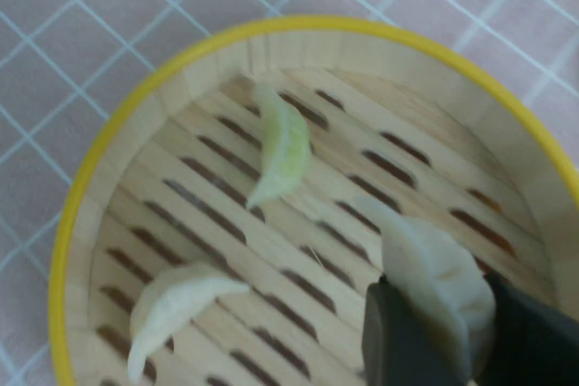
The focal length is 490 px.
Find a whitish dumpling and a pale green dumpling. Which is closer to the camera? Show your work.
Whitish dumpling: at (429, 264), depth ≈ 10.1 cm
Pale green dumpling: at (286, 151), depth ≈ 22.7 cm
Compare the depths: 10.1 < 22.7
Closer: whitish dumpling
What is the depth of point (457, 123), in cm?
23.8
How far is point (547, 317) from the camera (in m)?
0.091
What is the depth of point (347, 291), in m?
0.223
